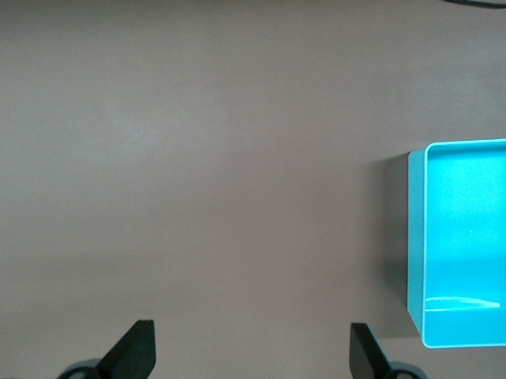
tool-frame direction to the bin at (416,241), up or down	down
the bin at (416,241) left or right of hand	right
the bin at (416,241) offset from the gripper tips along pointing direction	36 cm
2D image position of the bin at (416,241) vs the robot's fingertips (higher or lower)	higher
